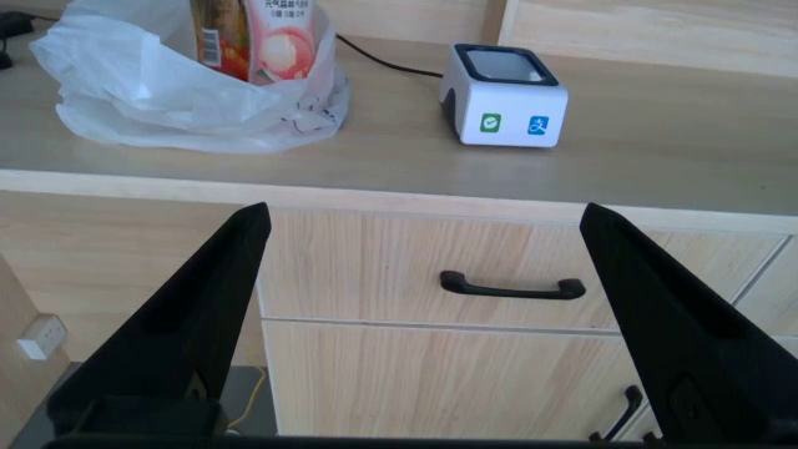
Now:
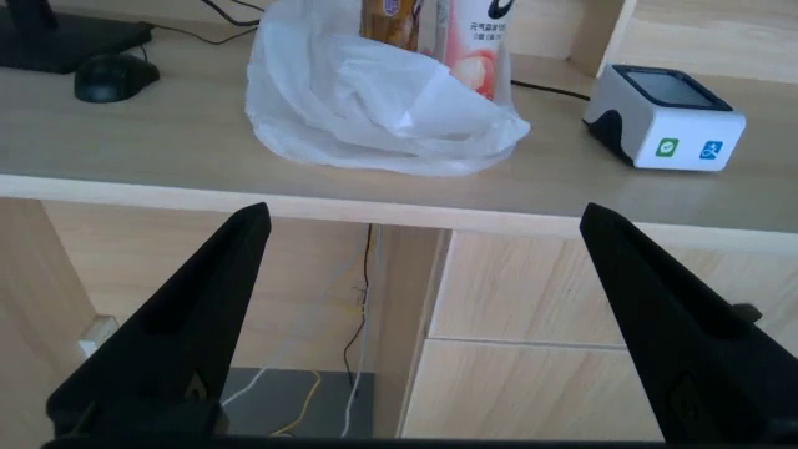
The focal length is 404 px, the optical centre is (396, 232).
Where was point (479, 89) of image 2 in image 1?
[291, 67]
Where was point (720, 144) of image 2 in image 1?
[546, 119]
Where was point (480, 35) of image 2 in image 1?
[277, 12]
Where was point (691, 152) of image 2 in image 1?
[517, 128]
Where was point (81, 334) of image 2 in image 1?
[21, 333]
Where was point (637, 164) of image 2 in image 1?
[464, 140]
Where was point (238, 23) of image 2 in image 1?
hidden
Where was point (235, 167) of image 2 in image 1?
[37, 149]
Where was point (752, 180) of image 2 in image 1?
[593, 156]
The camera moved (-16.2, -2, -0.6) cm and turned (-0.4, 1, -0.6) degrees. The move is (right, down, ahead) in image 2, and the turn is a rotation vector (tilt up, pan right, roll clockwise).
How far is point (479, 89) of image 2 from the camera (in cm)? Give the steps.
Match in image 1: (291, 67)
Lens distortion: small
Without the rotation = (291, 67) rotated by (0.4, -1, 0.6) degrees = (285, 62)
Parallax in x = 285 - 479 = -194 px
Pixels from centre = 285 - 396 = -111 px
Depth = (focal length × move right - pixels from centre × move ahead) / parallax = (404 × (-16.2) - (-111) × (-0.6)) / (-194) = (-6544.8 - 66.6) / (-194) = -6611.4 / (-194) = 34.1 cm
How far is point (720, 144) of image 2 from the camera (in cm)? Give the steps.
Match in image 1: (546, 119)
Lens distortion: small
Without the rotation = (546, 119) rotated by (0.4, -1, 0.6) degrees = (539, 118)
Parallax in x = 539 - 720 = -181 px
Pixels from centre = 539 - 396 = 143 px
Depth = (focal length × move right - pixels from centre × move ahead) / parallax = (404 × (-16.2) - 143 × (-0.6)) / (-181) = (-6544.8 - (-85.8)) / (-181) = -6459 / (-181) = 35.7 cm
